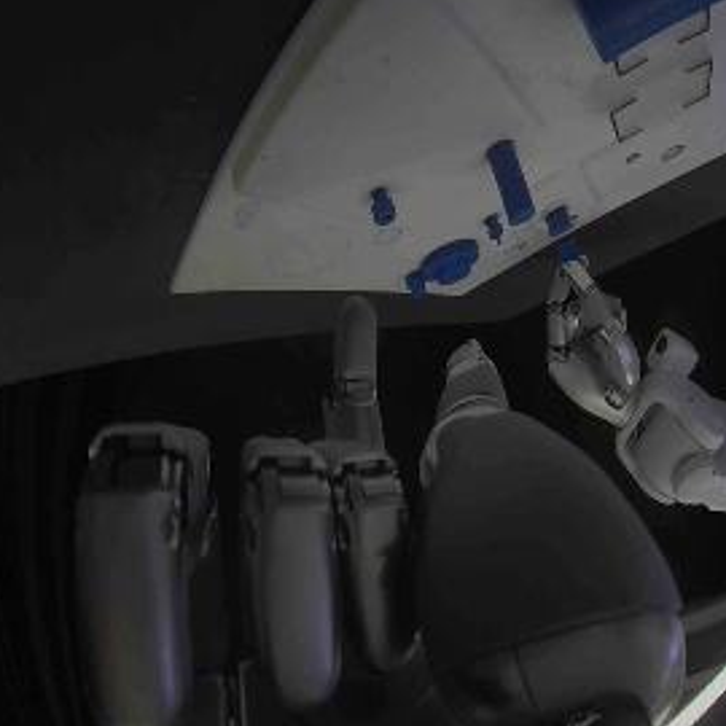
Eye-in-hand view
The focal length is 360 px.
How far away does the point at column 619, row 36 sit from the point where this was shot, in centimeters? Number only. 9.6
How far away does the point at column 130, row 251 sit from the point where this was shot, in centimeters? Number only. 19.9
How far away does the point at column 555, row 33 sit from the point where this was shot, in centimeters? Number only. 13.0
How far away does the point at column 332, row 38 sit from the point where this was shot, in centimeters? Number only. 11.0
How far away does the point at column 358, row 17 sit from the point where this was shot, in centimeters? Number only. 10.4
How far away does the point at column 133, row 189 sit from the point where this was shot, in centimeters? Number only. 16.1
